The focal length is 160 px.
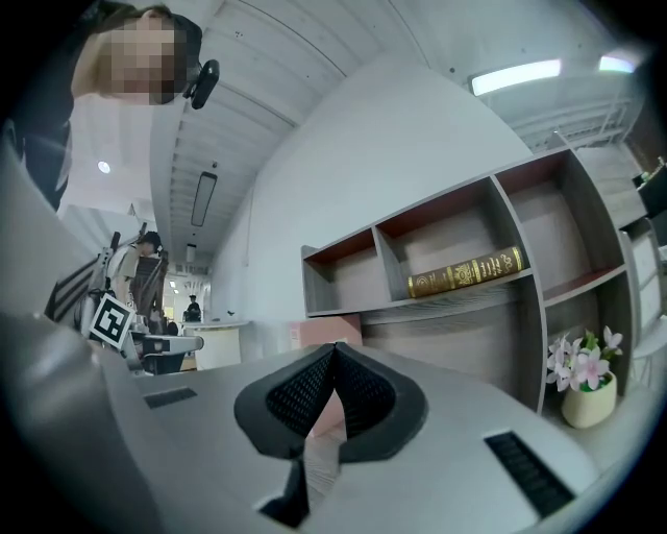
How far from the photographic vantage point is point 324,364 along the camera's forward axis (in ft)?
0.302

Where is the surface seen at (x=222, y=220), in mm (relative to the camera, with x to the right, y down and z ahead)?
(-2078, -827, 2530)

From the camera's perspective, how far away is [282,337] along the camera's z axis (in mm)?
411

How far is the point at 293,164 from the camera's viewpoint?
1105mm

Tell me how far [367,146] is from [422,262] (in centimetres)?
59.2

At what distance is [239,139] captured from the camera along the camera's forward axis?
131.6cm

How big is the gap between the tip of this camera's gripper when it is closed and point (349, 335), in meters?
0.388

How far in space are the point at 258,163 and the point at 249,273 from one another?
56.08 inches

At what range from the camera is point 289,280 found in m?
0.882

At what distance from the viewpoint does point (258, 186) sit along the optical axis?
1623mm

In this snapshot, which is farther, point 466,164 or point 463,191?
point 466,164

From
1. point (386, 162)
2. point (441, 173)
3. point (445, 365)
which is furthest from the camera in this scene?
point (386, 162)

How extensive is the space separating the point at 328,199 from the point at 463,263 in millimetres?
659

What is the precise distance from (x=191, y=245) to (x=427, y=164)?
3.863 meters

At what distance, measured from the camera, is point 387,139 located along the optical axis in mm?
559

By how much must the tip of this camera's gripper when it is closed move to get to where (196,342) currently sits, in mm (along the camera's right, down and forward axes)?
(-228, 80, 95)

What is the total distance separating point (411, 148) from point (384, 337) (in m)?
0.693

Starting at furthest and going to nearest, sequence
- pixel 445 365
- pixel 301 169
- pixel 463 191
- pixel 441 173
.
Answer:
pixel 301 169 > pixel 441 173 > pixel 445 365 > pixel 463 191

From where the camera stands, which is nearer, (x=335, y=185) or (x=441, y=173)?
(x=441, y=173)

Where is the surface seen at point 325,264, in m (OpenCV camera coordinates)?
(-0.034, -0.002, 0.672)

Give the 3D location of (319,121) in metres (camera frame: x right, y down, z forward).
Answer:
(-0.111, -1.122, 0.976)

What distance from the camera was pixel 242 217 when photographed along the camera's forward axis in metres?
1.902

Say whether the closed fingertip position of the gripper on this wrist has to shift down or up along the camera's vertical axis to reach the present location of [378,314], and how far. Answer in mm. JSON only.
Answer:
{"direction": "down", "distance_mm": 109}

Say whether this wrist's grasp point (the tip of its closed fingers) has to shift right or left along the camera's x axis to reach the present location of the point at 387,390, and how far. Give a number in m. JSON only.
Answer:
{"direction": "right", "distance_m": 0.031}

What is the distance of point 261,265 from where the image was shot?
1.193 m

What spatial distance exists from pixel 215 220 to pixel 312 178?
8.623ft

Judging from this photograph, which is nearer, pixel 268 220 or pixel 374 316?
pixel 374 316
